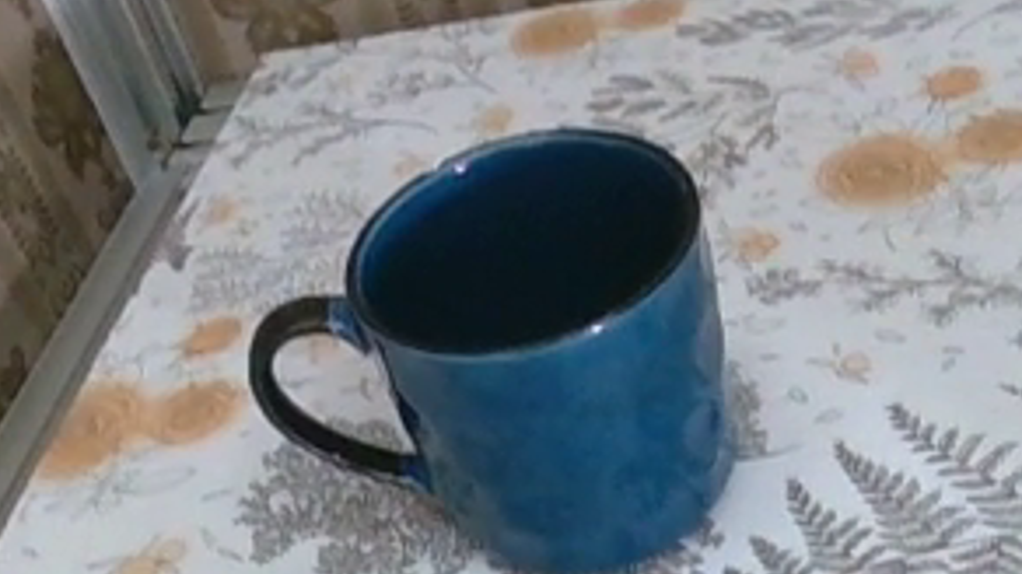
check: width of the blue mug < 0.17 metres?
Yes
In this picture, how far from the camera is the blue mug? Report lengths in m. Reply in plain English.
Around 0.299 metres.
